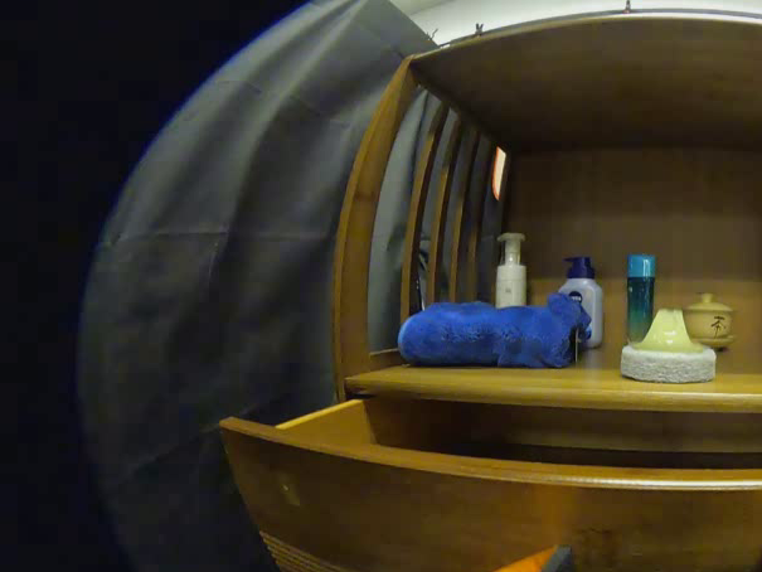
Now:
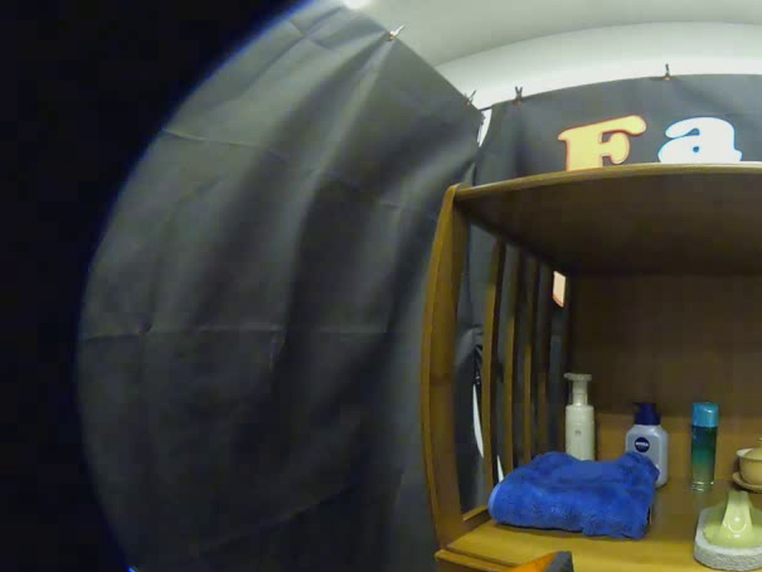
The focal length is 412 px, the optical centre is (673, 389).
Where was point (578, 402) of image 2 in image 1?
[510, 260]
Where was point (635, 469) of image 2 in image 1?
[561, 301]
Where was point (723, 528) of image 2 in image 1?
[653, 336]
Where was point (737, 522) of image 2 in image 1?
[669, 329]
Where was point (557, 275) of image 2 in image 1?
[498, 151]
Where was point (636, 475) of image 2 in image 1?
[562, 304]
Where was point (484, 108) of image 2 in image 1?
[442, 41]
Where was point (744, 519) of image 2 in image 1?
[678, 328]
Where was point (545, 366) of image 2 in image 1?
[478, 225]
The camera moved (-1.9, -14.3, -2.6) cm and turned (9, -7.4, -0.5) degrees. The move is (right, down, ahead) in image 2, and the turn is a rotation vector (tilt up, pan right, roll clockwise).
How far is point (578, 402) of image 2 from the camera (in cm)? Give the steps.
Same point in image 1: (510, 260)
Lens distortion: too large to triangulate
Depth by eye ≈ 61.7 cm
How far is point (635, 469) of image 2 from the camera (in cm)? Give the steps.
Same point in image 1: (561, 301)
Lens distortion: too large to triangulate
Depth by eye ≈ 46.2 cm
